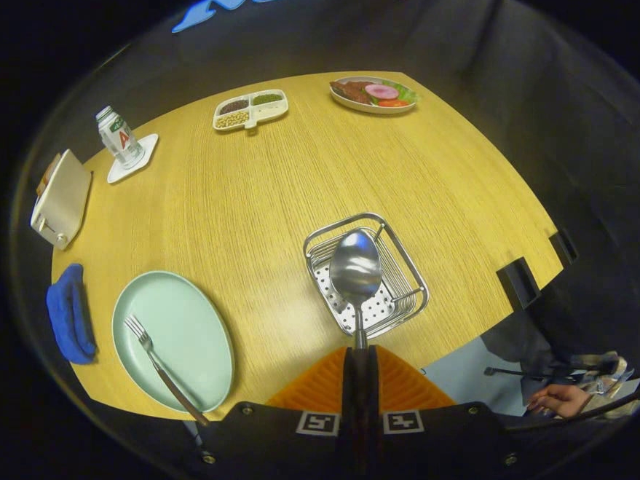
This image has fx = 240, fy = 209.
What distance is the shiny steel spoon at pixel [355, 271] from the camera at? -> I'd estimate 16cm.
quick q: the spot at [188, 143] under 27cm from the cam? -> Nope
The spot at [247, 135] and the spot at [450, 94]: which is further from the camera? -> The spot at [450, 94] is farther.
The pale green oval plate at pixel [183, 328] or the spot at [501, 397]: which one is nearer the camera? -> I'd say the pale green oval plate at pixel [183, 328].
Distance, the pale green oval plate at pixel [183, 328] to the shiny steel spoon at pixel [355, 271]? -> About 23cm.
